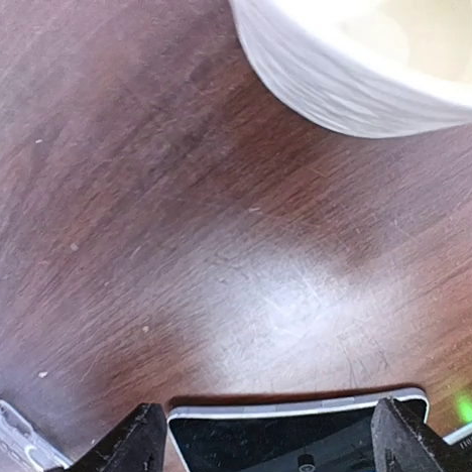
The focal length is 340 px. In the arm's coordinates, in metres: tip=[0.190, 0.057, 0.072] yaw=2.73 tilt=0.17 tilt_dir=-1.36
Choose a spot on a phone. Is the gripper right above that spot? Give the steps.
Phone: at (303, 441)
Spot straight below the gripper: (281, 320)
Error right in the image ≈ 0.013 m
Error up in the image ≈ -0.078 m
Image right, in the arm's axes = (cos(yaw), sin(yaw)) = (cos(2.73), sin(2.73)) = (-0.916, 0.400)
Image up, in the arm's axes = (-sin(yaw), cos(yaw)) = (-0.400, -0.916)
Move = error right × image right + error up × image up = 0.013 × (-0.916, 0.400) + (-0.078) × (-0.400, -0.916) = (0.019, 0.077) m
New position = tip + move = (0.190, 0.057) + (0.019, 0.077) = (0.209, 0.134) m
Distance to move = √(0.019² + 0.077²) = 0.079 m
Lined up (within 0.02 m)? 0.079 ≥ 0.02, so no
